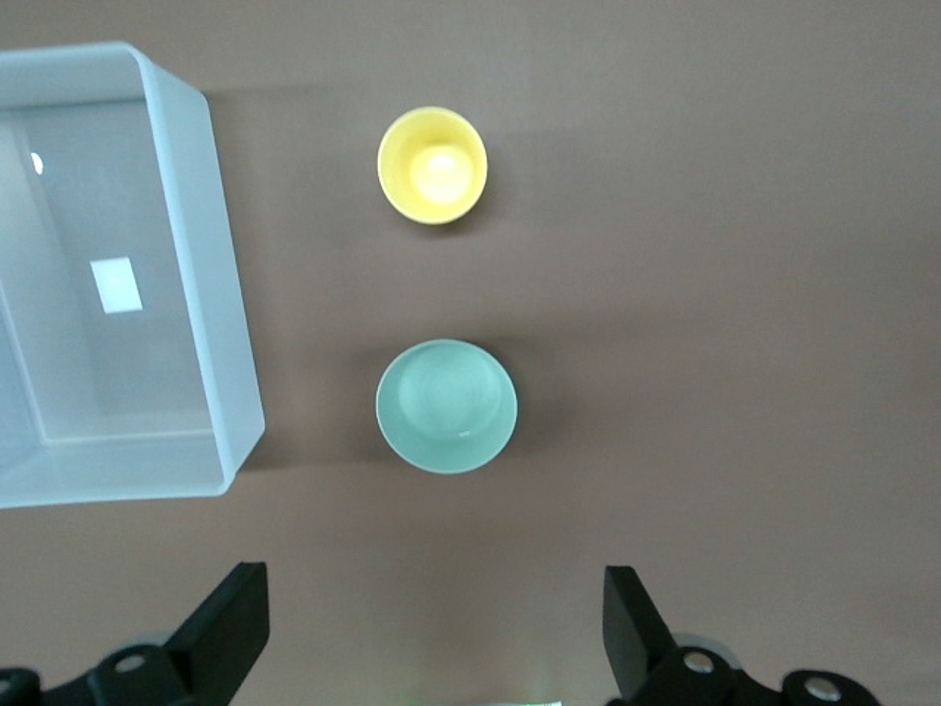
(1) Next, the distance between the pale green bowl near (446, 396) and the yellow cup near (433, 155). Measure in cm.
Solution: Approximately 21 centimetres
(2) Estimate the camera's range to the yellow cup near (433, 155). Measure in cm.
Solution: Approximately 46 centimetres
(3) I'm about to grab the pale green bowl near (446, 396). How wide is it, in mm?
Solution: Approximately 122 millimetres
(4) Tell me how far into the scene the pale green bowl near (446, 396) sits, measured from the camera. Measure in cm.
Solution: Approximately 53 centimetres
